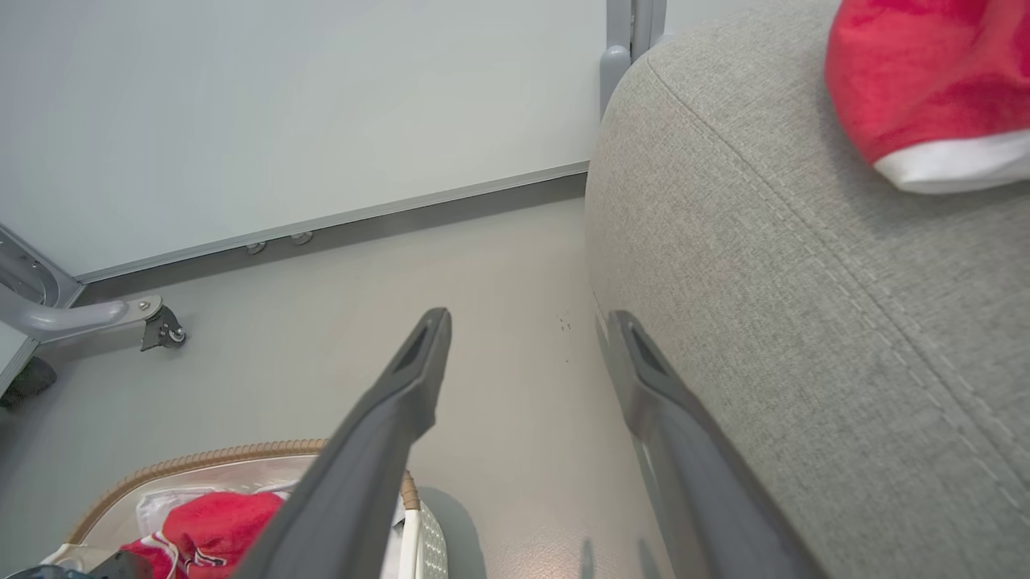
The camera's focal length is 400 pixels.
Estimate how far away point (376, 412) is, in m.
0.076
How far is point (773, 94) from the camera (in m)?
0.182
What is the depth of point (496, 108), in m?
0.567
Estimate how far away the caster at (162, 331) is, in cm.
66.0
